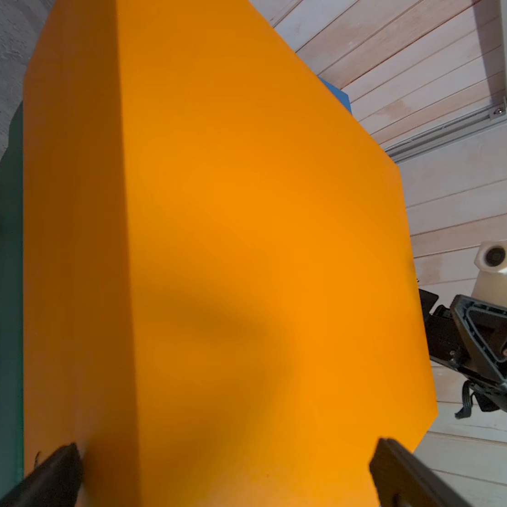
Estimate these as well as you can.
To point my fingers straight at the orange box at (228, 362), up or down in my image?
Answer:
up
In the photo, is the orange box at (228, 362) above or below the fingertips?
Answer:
above
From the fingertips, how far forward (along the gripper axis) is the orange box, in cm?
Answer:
1.4 cm
